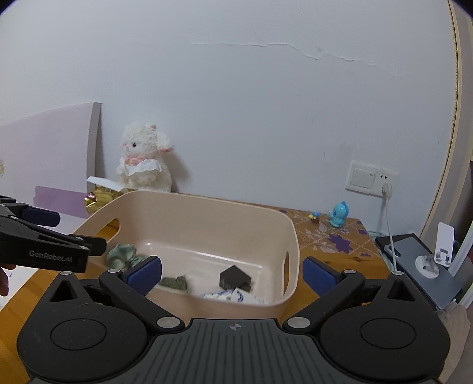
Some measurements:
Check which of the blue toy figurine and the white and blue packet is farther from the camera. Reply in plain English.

The blue toy figurine, it's more distant.

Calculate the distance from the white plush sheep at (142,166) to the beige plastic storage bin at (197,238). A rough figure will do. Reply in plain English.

About 25 centimeters, straight-line.

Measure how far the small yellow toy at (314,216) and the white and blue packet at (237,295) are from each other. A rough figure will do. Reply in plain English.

My estimate is 36 centimeters.

